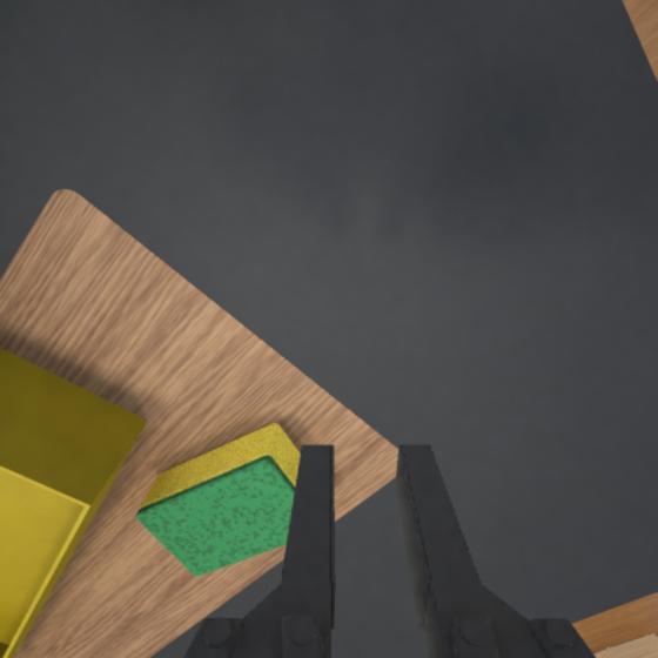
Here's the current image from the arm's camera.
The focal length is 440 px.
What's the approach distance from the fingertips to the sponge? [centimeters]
about 9.7 centimeters

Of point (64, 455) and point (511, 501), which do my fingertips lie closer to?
point (64, 455)

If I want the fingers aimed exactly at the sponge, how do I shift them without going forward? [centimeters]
7.5 centimeters to the left, then 12.3 centimeters down

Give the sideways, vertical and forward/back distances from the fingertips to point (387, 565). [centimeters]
3.5 centimeters to the right, then 22.8 centimeters down, then 12.9 centimeters forward

